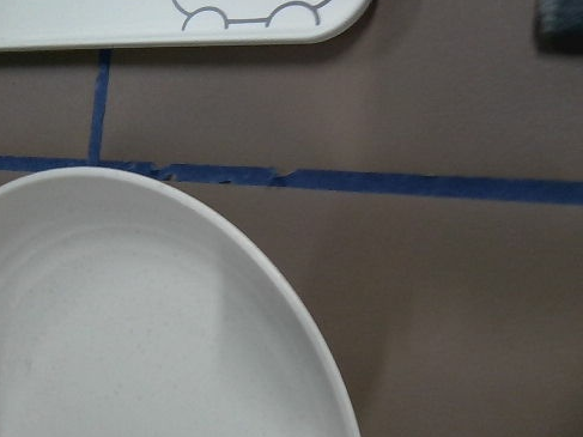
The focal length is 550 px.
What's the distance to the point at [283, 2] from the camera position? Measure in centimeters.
28.4 centimeters
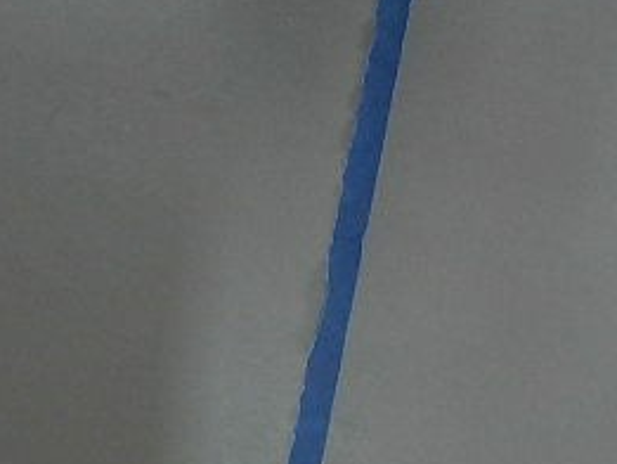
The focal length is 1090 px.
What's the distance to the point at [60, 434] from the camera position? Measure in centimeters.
34.2 centimeters
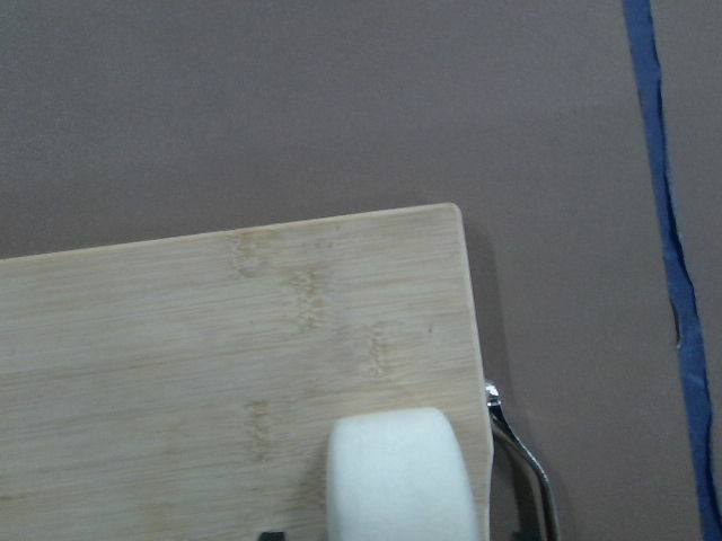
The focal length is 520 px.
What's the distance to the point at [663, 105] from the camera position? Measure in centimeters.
18.3 centimeters
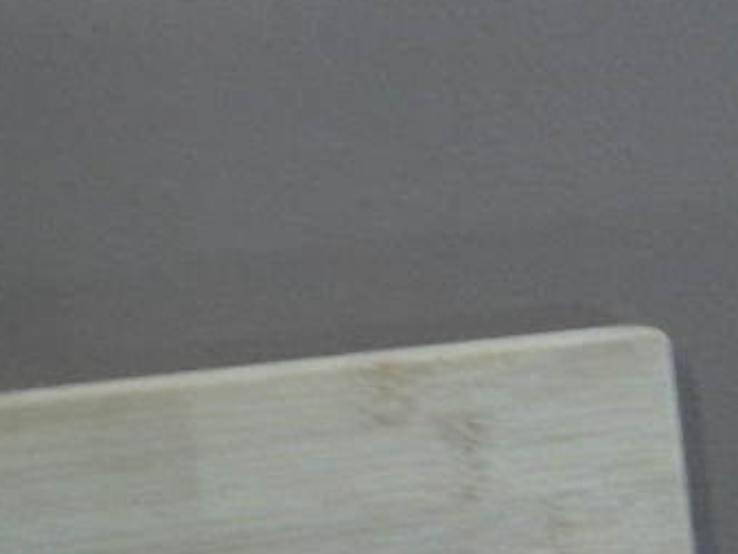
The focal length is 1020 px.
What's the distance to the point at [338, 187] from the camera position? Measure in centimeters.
24.9 centimeters
